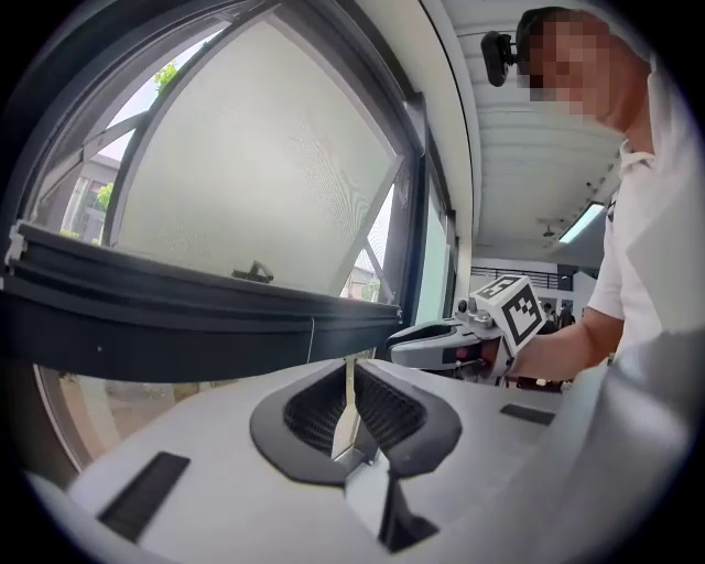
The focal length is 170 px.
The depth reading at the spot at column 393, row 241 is 68.2 cm.
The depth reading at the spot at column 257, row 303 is 18.4 cm.
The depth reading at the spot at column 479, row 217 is 234.2 cm.
